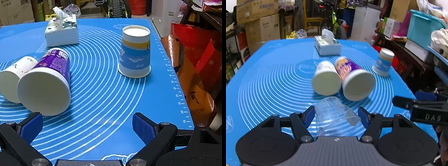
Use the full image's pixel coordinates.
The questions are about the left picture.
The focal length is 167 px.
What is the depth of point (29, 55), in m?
0.43
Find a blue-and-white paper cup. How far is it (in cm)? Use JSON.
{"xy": [135, 53], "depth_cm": 28.7}
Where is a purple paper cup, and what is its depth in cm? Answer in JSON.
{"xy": [48, 85], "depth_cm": 22.3}
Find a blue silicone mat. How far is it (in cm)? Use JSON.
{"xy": [101, 109], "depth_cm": 25.7}
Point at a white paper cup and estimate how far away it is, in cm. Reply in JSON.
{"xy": [14, 77], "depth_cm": 25.1}
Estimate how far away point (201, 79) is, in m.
0.70
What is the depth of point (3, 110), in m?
0.27
